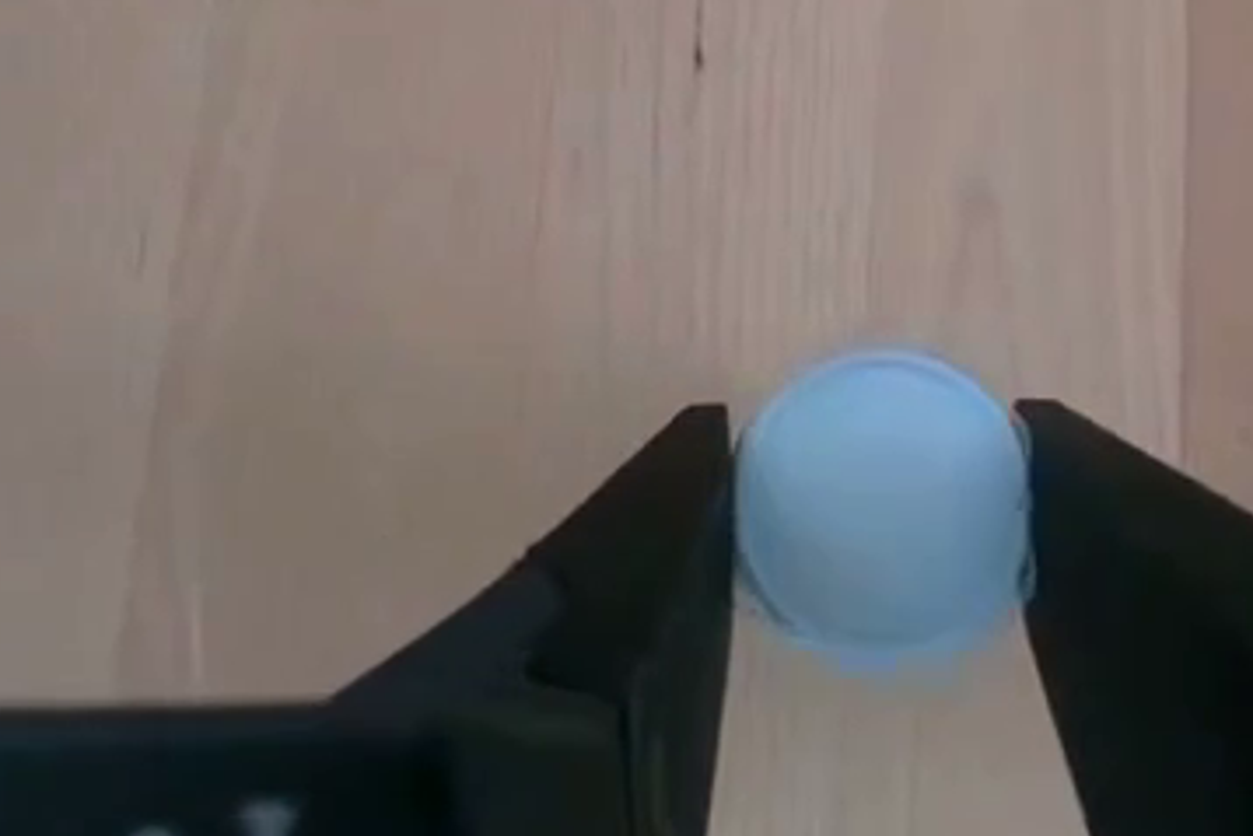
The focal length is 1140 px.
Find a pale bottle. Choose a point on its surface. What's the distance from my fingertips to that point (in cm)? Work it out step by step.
Where the fingertips would meet: at (897, 465), depth ≈ 10.9 cm
Pale bottle: at (883, 512), depth ≈ 9.5 cm
Forward = object depth − fingertip depth = 9.5 − 10.9 = -1.4 cm
Right of the fingertips ≈ -0.2 cm
Down from the fingertips ≈ 0.2 cm
Total distance = √(forward² + right² + down²) = √((-1.4)² + (-0.2)² + 0.2²) = 1.4 cm
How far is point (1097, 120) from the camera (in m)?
0.17
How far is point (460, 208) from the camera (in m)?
0.16
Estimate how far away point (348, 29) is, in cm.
15.8
